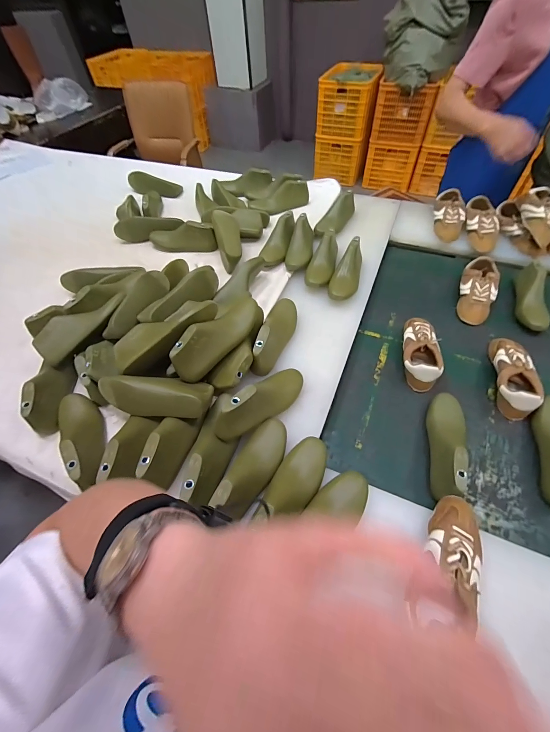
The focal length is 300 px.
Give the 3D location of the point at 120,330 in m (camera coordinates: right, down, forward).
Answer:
(-0.356, -0.083, 0.687)

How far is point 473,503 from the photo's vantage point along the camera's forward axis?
57.4 cm

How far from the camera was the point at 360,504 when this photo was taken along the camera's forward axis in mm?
511

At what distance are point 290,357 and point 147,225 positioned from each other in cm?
77.4

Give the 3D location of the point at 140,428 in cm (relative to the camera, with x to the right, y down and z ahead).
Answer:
(-26.7, 12.4, 59.2)

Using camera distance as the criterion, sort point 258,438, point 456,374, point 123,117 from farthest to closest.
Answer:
point 123,117
point 456,374
point 258,438

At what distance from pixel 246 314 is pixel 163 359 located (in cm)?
20.3

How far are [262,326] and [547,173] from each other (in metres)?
1.253

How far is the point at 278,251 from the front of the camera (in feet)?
3.154

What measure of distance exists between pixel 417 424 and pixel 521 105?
117.1 cm

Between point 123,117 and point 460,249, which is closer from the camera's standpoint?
point 460,249

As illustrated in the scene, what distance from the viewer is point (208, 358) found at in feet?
2.042

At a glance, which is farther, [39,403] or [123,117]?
[123,117]

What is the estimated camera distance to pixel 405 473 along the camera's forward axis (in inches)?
23.80

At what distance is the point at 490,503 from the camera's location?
1.885 ft

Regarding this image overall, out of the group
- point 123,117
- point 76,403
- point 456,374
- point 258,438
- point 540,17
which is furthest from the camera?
point 123,117

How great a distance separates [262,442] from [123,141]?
2505 mm

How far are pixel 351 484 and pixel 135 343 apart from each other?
521 millimetres

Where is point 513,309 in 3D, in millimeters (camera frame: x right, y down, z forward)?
(684, -161, 854)

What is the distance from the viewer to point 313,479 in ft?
1.764

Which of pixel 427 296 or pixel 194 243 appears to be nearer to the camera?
pixel 427 296

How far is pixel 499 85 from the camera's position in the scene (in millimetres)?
954

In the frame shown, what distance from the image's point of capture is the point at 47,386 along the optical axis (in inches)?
25.31
